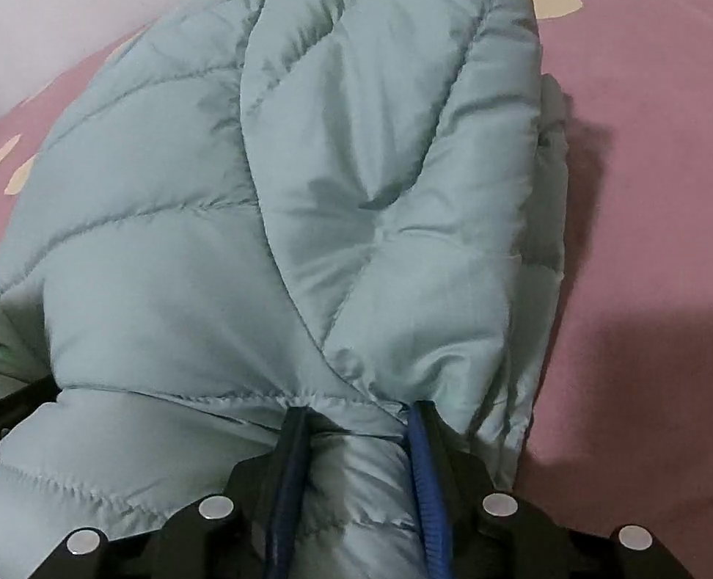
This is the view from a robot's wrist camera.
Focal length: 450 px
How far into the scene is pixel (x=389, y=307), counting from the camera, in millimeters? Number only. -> 109
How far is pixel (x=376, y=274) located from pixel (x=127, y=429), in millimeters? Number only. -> 76
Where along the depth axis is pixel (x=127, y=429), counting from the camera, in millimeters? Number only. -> 101
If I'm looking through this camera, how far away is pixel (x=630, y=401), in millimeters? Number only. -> 105
